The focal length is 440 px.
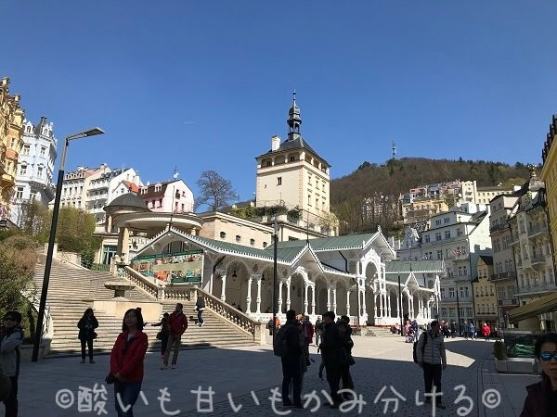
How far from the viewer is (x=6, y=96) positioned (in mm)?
44062

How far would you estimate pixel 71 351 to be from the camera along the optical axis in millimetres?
15562

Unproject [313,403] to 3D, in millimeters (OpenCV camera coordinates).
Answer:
(679, 3813, 8672)

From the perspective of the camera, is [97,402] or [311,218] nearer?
[97,402]

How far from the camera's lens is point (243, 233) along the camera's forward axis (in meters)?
49.5

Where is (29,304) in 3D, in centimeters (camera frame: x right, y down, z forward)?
(-877, 338, 1564)

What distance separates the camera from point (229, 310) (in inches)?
971

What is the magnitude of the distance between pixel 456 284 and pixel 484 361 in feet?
177

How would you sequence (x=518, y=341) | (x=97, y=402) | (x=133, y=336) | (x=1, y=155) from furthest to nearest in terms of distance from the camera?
1. (x=1, y=155)
2. (x=518, y=341)
3. (x=97, y=402)
4. (x=133, y=336)

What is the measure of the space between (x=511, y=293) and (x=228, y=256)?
42170mm

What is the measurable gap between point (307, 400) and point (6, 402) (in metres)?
5.32

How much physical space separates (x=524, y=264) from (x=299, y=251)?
27357mm

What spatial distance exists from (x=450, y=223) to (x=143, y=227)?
52727mm

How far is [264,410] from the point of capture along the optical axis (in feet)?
26.0

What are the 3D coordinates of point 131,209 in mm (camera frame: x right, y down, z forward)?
(-16128, 153, 48719)

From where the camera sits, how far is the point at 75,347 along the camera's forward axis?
52.7 feet

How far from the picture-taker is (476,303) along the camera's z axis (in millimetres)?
64438

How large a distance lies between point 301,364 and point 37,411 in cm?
451

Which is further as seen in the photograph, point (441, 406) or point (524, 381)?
point (524, 381)

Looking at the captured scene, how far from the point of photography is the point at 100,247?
162 feet

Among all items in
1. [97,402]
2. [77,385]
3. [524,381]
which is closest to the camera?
[97,402]

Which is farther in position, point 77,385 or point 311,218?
point 311,218

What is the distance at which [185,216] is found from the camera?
4194 cm
